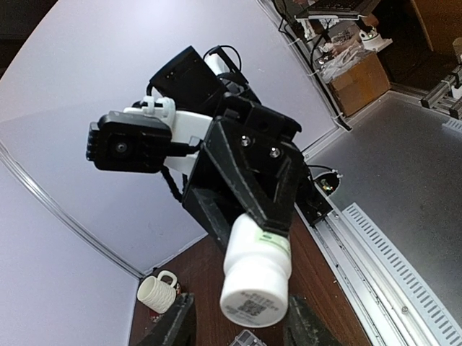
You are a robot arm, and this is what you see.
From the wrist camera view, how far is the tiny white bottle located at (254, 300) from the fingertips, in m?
Approximately 0.016 m

